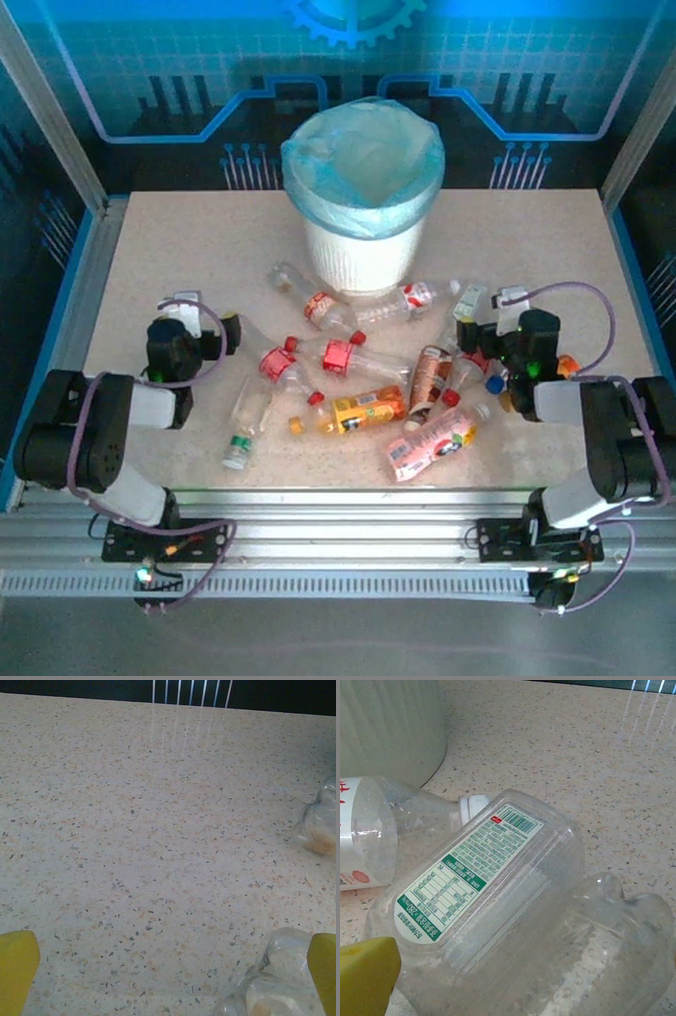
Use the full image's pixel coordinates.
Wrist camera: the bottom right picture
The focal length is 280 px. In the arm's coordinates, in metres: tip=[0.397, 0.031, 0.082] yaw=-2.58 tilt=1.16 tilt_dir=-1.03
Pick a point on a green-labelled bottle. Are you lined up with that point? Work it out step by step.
Green-labelled bottle: pixel (510, 901)
Going straight down, the gripper lands at: (535, 967)
Gap right in the picture ≈ -0.010 m
Gap up in the picture ≈ 0.025 m
Picture right, in the arm's axes = (cos(yaw), sin(yaw)) = (cos(-2.58), sin(-2.58)) = (-0.846, -0.533)
Picture up, in the arm's axes = (-sin(yaw), cos(yaw)) = (0.533, -0.846)
Move = gap right · picture right + gap up · picture up = -0.010 · (-0.846, -0.533) + 0.025 · (0.533, -0.846) = (0.022, -0.016) m
Target = tip + move = (0.397, 0.031) + (0.022, -0.016) = (0.419, 0.015) m
Distance to move = √(0.022² + (-0.016)²) = 0.027 m
Lined up (within 0.02 m)? 0.027 ≥ 0.02, so no
